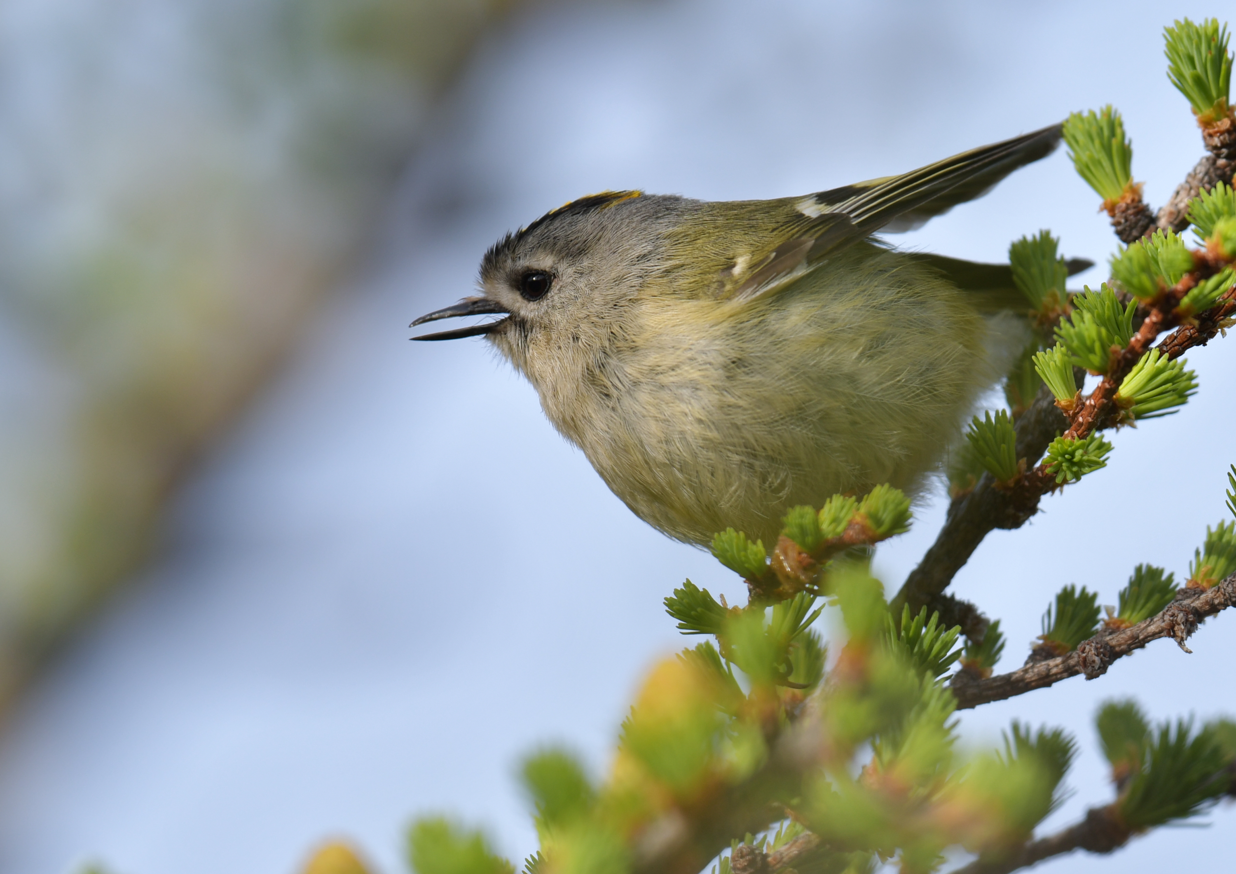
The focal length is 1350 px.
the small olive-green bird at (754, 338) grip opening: 4.1 cm.
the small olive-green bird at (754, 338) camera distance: 15.8 cm.
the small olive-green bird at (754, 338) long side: 8.2 cm.
